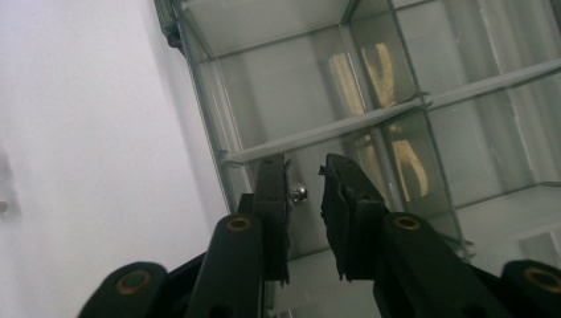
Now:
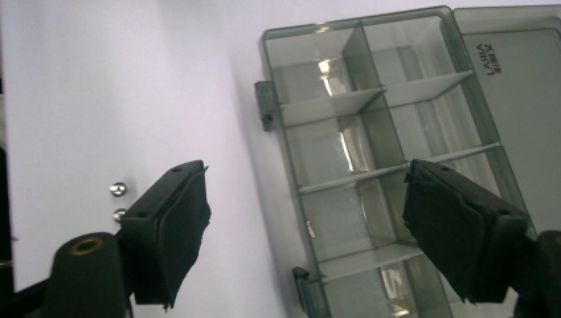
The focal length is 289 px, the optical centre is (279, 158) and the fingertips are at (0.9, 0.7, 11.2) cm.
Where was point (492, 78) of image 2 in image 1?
out of view
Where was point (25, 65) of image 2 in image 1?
out of view
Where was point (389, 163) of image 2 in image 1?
[397, 98]
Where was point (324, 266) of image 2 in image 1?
[294, 266]
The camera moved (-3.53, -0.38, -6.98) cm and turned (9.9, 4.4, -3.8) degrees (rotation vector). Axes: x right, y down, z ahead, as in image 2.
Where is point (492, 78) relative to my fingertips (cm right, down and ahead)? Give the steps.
In image 1: out of view, so can't triangulate
Depth by eye ~ 21.8 cm
Right of the camera ~ 16.3 cm
Down from the camera ~ -6.1 cm
Offset = (right, down, depth) - fingertips = (16.3, -6.1, 21.8) - (0.9, 0.7, 11.2) = (15.4, -6.8, 10.6) cm
Would the fingertips close on that exact spot? no
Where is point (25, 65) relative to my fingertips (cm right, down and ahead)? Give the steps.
In image 1: out of view, so can't triangulate
Depth by eye ~ 19.7 cm
Right of the camera ~ -17.5 cm
Down from the camera ~ -6.4 cm
Offset = (right, down, depth) - fingertips = (-17.5, -6.4, 19.7) - (0.9, 0.7, 11.2) = (-18.4, -7.1, 8.5) cm
Would the fingertips close on that exact spot? no
